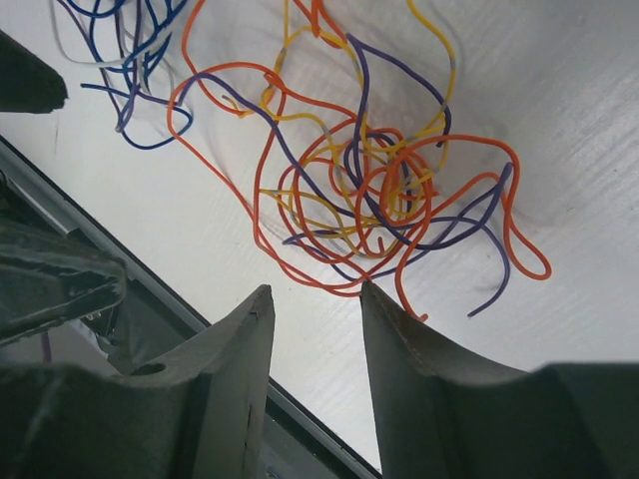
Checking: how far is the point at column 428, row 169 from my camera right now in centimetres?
Around 15 centimetres.
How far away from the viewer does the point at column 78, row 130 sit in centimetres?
Around 24 centimetres.
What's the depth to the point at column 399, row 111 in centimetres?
Around 15 centimetres.
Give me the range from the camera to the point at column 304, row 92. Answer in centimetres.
Around 16 centimetres.
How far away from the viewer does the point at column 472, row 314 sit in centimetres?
Around 17 centimetres.
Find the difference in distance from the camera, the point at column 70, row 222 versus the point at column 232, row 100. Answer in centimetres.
Around 12 centimetres.
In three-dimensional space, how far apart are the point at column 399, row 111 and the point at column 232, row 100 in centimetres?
Around 8 centimetres.
